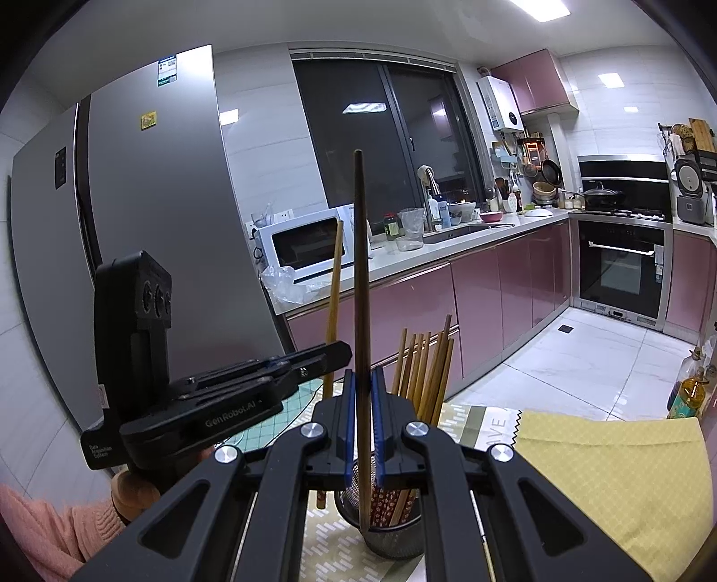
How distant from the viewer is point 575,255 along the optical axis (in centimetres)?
163.0

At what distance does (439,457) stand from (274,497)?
4.4cm

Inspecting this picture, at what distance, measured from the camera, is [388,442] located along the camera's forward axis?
76mm

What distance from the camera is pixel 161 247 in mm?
600

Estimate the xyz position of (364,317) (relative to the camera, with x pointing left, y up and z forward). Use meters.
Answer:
(-0.002, -0.003, 0.118)

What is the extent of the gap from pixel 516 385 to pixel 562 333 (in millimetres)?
668

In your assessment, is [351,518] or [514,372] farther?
[514,372]

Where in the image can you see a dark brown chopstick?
[361, 269]

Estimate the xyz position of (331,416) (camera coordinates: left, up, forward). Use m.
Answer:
(0.010, -0.037, 0.091)

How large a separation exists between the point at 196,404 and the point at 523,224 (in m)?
1.658

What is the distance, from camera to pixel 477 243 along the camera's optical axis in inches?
46.54

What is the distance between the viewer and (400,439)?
0.078 meters

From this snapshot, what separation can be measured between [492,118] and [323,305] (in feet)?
7.103

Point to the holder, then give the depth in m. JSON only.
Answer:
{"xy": [390, 533], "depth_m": 0.162}

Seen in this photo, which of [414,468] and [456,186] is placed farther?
[456,186]

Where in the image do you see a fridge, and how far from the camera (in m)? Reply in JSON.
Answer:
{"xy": [148, 202], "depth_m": 0.547}

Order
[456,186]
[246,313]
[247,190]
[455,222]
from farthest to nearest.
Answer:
[456,186] > [455,222] > [247,190] > [246,313]

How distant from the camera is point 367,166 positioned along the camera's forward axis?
1.552 metres

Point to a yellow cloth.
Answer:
(605, 457)

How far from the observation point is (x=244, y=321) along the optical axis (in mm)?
759

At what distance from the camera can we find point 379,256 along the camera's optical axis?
1206 mm
